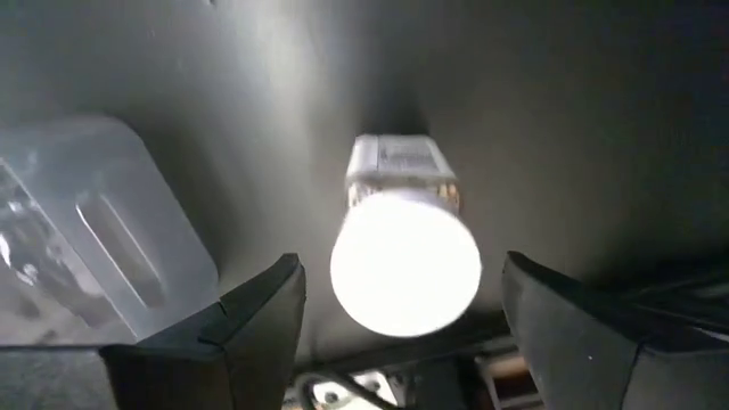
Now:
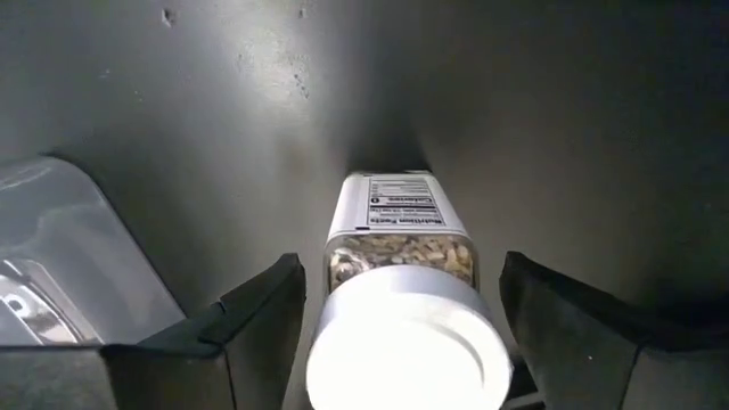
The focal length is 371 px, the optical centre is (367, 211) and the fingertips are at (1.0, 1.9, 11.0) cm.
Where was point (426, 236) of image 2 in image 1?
[424, 177]
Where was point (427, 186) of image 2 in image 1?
[427, 145]
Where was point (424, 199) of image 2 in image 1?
[424, 155]
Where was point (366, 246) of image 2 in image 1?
[376, 181]
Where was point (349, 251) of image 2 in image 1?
[362, 183]
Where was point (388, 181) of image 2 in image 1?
[395, 141]
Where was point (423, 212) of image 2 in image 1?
[423, 163]
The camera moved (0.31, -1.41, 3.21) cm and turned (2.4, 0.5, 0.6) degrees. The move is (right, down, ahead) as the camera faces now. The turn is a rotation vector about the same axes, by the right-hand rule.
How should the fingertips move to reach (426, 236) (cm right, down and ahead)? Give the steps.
In image 1: (424, 177)
Lens distortion: small
With the camera's turn undone = (424, 177) rotated by (-2.4, -0.5, -0.6) degrees = (420, 192)
Disparity in y = 192 - 236 = -44 px
Pixels from centre = 192 - 211 = -19 px
Depth = (focal length * move down - pixels from centre * move ahead) / disparity = (371 * (-1.41) - (-19) * 3.21) / (-44) = (-523.11 - (-60.99)) / (-44) = -462.12 / (-44) = 10.5 cm
Right of the camera = (x - centre x) * depth / focal length = (426 - 367) * 10.5 / 371 = 1.7 cm
Down from the camera = (y - centre y) * depth / focal length = (236 - 211) * 10.5 / 371 = 0.7 cm
From the fingertips = (right, down, depth) - fingertips = (1.7, 0.7, 10.5) - (1.0, 1.9, 11.0) = (0.7, -1.2, -0.5) cm
Would closing now pinch that exact spot? maybe
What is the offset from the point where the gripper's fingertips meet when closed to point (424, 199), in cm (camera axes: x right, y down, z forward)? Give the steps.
In image 1: (424, 155)
Lens distortion: small
With the camera's turn undone = (424, 155) rotated by (-2.4, -0.5, -0.6) degrees = (420, 170)
Disparity in y = 170 - 199 = -29 px
Pixels from centre = 170 - 211 = -41 px
Depth = (focal length * move down - pixels from centre * move ahead) / disparity = (371 * (-1.41) - (-41) * 3.21) / (-29) = (-523.11 - (-131.61)) / (-29) = -391.5 / (-29) = 13.5 cm
Right of the camera = (x - centre x) * depth / focal length = (424 - 367) * 13.5 / 371 = 2.1 cm
Down from the camera = (y - centre y) * depth / focal length = (199 - 211) * 13.5 / 371 = -0.4 cm
From the fingertips = (right, down, depth) - fingertips = (2.1, -0.4, 13.5) - (1.0, 1.9, 11.0) = (1.1, -2.3, 2.5) cm
Would closing now pinch that exact spot? no
